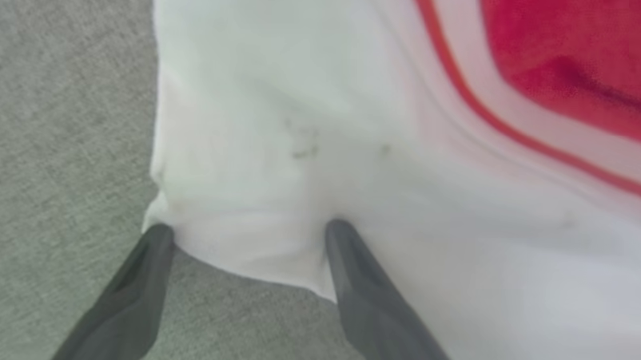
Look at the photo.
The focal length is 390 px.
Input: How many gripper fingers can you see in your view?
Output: I can see two gripper fingers.
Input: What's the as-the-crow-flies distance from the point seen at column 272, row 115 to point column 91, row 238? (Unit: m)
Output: 0.054
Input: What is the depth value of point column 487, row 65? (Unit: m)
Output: 0.096
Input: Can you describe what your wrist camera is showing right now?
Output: A piece of white fabric with a red design outlined in red lies on a grey, woven-looking surface. My two dark gripper fingers reach in from the bottom, with their tips at the fabric's lower edge. The image is somewhat blurry, and there are a few faint dark marks on the white part.
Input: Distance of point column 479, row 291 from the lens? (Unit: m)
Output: 0.103
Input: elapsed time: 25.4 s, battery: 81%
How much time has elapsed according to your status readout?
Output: The elapsed time is 25.4 s.
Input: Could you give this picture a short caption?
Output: Gripper at the edge of white-and-red fabric
